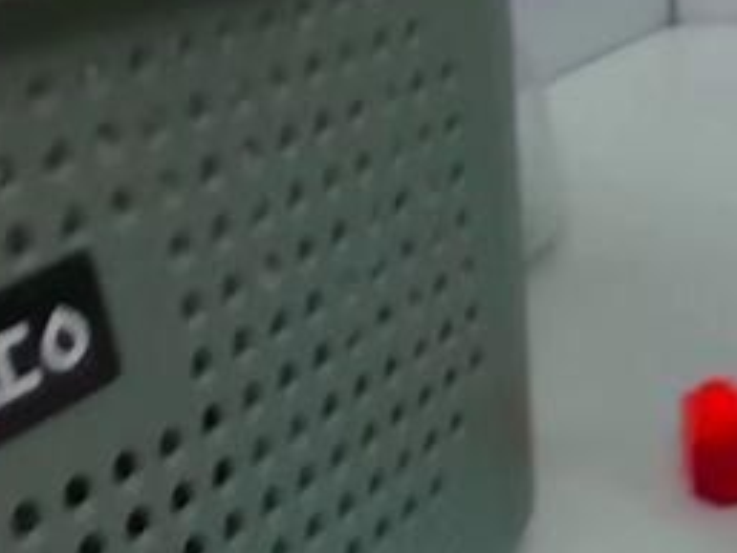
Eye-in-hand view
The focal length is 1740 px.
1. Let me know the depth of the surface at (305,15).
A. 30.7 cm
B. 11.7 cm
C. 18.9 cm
A
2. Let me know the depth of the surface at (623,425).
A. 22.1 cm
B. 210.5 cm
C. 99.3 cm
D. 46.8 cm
D
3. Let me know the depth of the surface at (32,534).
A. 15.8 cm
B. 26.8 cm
B
